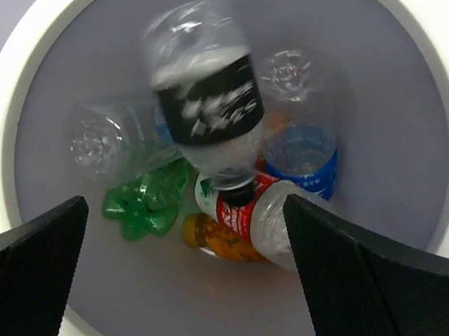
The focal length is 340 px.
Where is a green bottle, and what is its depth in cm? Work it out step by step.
Location: (144, 205)
Opposite edges: (140, 177), (165, 233)
Span in the image = √((165 - 140)² + (233 - 177)²) = 61 px
Actual span ≈ 5.0 cm
Depth = focal length × actual span / span in the image = 340 × 5.0 / 61 = 27.9 cm
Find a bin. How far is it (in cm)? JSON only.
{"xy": [363, 5], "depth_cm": 18.0}
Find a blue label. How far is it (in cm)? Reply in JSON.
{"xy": [319, 183], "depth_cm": 28.4}
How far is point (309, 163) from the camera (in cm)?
29.3
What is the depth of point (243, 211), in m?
0.273
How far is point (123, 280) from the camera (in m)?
0.226
